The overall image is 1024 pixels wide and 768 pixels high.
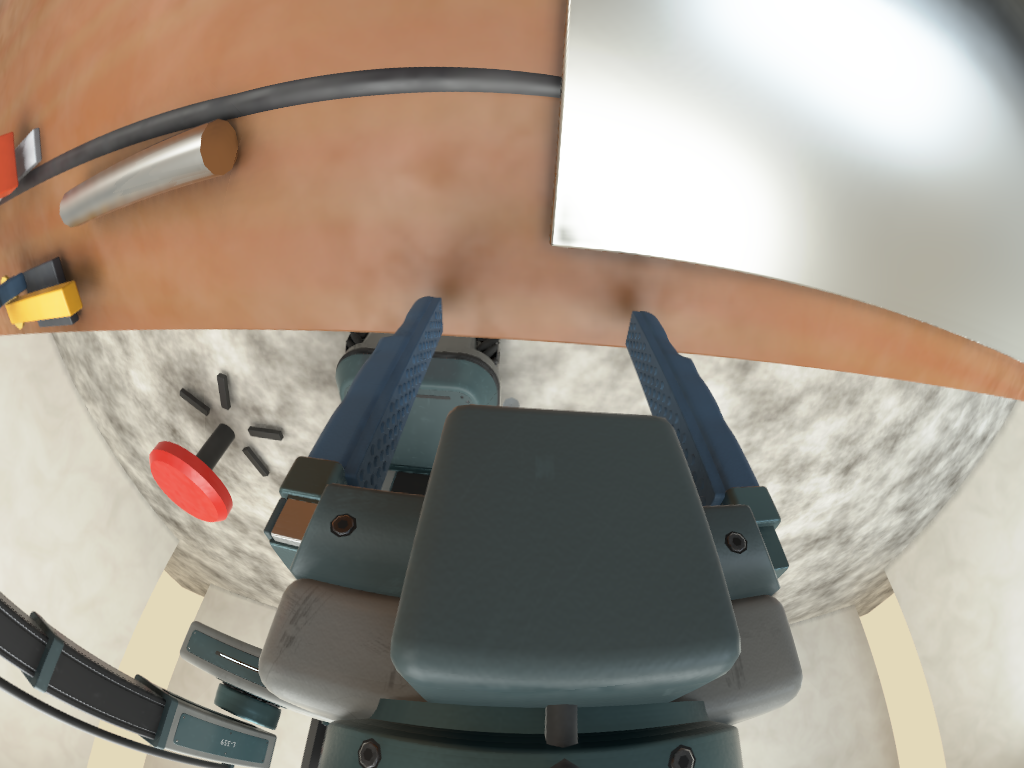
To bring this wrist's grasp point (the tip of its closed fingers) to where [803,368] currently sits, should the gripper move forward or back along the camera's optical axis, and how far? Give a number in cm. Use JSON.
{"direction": "forward", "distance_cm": 101.3}

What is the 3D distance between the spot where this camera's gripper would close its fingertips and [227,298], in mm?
175

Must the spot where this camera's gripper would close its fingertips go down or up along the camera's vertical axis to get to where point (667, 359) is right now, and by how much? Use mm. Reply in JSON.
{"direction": "down", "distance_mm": 19}

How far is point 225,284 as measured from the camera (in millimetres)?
175

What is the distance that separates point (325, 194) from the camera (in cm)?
14.9

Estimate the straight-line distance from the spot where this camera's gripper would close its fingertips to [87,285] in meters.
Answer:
0.348

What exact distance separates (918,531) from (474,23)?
451.7 centimetres

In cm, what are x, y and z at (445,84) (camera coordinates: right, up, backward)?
(-2.6, 11.8, -12.2)

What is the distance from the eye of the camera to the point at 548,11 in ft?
0.335

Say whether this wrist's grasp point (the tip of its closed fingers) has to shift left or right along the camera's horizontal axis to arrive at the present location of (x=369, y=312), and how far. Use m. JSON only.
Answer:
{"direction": "left", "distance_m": 0.081}

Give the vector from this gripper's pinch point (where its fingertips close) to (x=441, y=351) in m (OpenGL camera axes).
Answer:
(-0.199, 0.059, -0.866)

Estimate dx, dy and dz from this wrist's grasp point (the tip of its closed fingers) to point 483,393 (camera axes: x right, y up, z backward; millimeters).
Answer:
(-85, -52, -853)

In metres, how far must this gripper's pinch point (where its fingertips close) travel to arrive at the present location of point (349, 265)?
0.092

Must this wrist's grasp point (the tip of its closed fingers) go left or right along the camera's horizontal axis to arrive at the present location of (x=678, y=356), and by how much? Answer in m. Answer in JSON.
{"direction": "right", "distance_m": 0.048}

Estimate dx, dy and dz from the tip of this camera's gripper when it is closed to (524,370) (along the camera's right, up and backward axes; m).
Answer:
(0.029, 0.016, -1.085)

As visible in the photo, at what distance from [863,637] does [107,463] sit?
7.604 meters

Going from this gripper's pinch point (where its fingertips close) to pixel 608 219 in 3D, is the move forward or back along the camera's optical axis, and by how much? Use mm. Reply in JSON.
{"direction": "back", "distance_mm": 21}

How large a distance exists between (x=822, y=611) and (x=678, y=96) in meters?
5.143

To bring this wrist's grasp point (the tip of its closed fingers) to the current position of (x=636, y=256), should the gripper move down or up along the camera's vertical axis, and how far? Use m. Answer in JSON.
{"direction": "up", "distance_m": 0.029}

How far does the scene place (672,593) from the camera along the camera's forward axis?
0.098 ft
